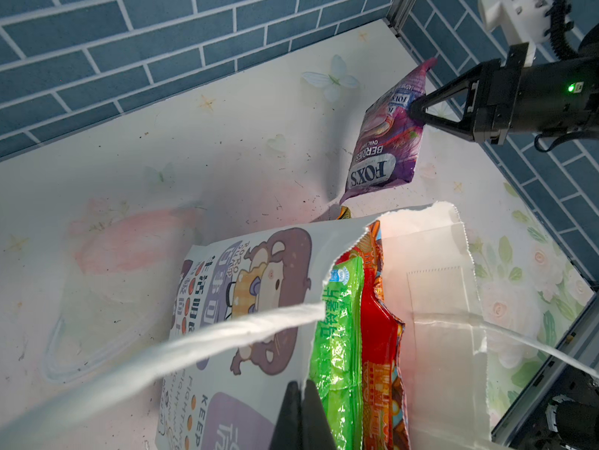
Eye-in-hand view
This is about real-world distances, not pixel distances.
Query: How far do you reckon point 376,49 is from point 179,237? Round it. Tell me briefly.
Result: Around 56 cm, point to point.
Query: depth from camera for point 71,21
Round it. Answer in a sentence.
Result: That's 32 cm.
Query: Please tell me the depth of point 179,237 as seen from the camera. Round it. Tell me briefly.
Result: 37 cm.
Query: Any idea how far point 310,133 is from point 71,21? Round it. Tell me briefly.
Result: About 34 cm, straight-line.
